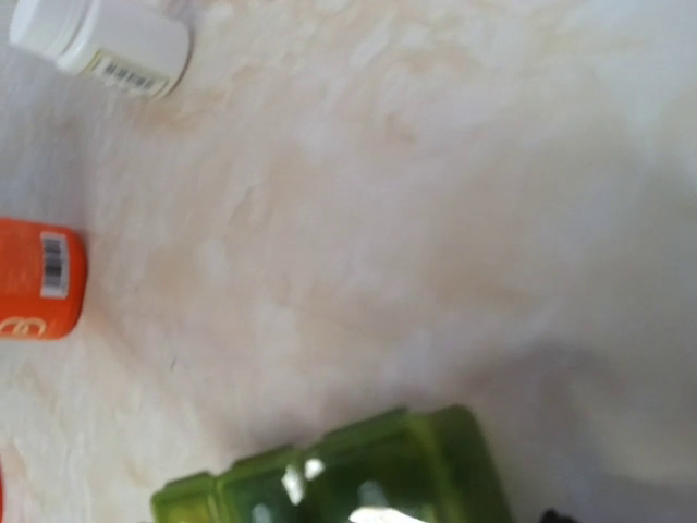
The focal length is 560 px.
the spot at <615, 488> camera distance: 9 cm.
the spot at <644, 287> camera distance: 9 cm.
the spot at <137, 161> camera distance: 21 cm.
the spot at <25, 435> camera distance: 25 cm.
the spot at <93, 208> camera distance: 23 cm.
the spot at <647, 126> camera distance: 9 cm.
